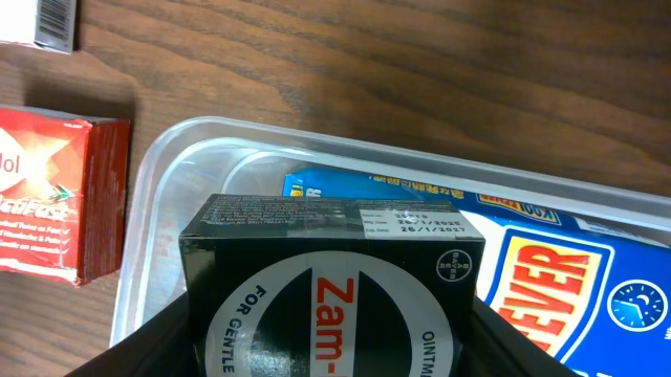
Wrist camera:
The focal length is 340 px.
Operator: Which is closer to the end-of-arm tool, the dark green Zam-Buk box at <330, 283> or the red packet at <52, 199>?
Robot: The dark green Zam-Buk box
Operator: What is the separation between the fingertips and the blue box at <571, 266>? Give it in inches.
Robot: 4.1 inches
